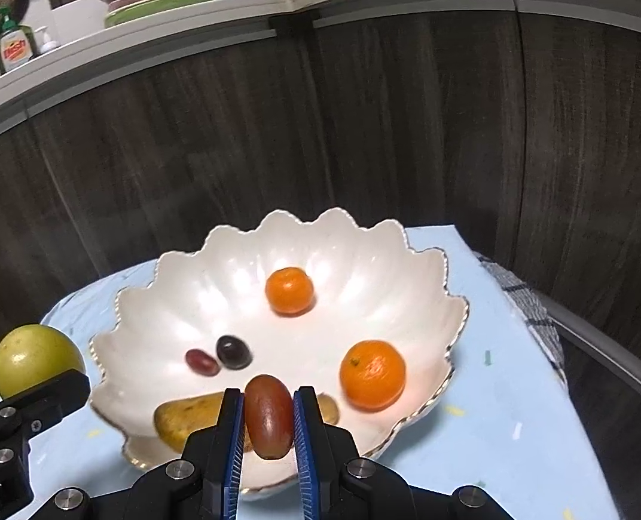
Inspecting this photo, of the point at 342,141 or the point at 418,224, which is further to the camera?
the point at 342,141

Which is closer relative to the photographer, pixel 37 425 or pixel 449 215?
pixel 37 425

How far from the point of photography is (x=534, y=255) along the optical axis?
37.4 centimetres

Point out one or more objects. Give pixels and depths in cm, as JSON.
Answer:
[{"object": "pale blue cloth", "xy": [519, 399], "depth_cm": 22.8}, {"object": "dark grape", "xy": [234, 352], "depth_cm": 28.0}, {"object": "small red oblong fruit", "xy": [269, 417], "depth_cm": 10.5}, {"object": "brown mango", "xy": [191, 417], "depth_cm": 20.5}, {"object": "red grape", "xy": [201, 363], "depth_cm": 28.0}, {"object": "bowl", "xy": [167, 297], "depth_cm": 32.8}]

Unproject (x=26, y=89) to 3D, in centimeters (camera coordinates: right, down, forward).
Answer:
(-36.2, -23.9, 32.5)

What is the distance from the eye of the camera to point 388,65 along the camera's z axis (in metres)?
0.432

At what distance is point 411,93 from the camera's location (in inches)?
16.86

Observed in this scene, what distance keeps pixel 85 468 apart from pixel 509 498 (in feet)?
1.022

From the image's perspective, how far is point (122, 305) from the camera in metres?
0.289

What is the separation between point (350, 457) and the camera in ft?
0.269

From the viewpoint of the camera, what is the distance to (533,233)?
1.198 feet

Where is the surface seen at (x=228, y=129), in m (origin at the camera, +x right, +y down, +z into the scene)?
(-0.137, -0.207, 0.540)

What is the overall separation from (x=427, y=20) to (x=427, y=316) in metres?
0.330

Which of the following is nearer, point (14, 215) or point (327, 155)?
point (14, 215)

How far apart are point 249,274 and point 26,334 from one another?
25.2 centimetres

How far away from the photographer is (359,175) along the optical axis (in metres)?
0.606

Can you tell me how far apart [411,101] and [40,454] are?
56.2 cm

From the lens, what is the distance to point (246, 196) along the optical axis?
0.603 m
